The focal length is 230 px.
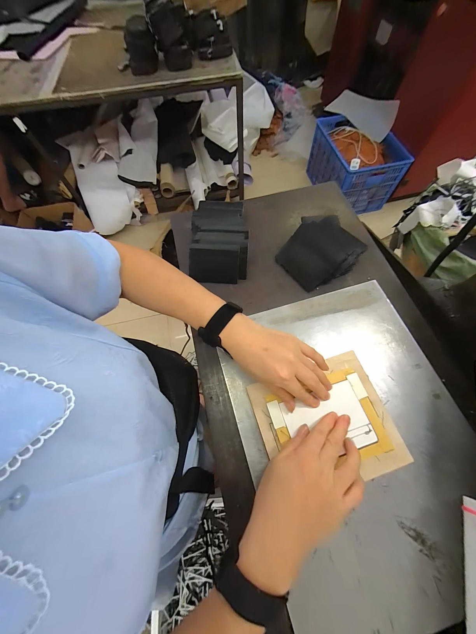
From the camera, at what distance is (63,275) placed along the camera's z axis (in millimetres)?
235

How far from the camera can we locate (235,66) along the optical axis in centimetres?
115.6

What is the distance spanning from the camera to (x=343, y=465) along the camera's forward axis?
261 mm

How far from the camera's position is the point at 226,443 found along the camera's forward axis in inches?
14.03

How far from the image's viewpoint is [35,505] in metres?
0.153

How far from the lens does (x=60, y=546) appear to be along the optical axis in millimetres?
153

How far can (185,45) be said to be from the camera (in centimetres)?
108.5

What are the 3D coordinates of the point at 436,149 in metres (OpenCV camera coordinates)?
(1.299, -1.098, 1.505)

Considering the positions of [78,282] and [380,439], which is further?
[380,439]

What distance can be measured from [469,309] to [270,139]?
231.9 cm

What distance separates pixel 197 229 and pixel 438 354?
1.719 feet

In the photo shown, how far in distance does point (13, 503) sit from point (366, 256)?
585 mm

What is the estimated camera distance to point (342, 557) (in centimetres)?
28.0

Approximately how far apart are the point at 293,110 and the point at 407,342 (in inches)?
104.72

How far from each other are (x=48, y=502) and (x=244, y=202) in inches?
22.45

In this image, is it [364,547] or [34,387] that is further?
[364,547]

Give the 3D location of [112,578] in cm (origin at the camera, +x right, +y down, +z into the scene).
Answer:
(-9.1, 18.9, 16.6)

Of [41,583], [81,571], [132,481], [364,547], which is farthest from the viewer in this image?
[364,547]

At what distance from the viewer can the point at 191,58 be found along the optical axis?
3.736ft

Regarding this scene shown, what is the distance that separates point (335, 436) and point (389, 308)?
9.97 inches

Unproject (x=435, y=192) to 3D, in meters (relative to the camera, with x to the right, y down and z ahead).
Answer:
(0.785, -0.493, 0.913)

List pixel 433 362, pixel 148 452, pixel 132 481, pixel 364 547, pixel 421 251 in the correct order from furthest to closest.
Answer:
pixel 421 251 > pixel 433 362 > pixel 364 547 > pixel 148 452 > pixel 132 481

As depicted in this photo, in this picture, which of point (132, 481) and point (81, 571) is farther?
point (132, 481)
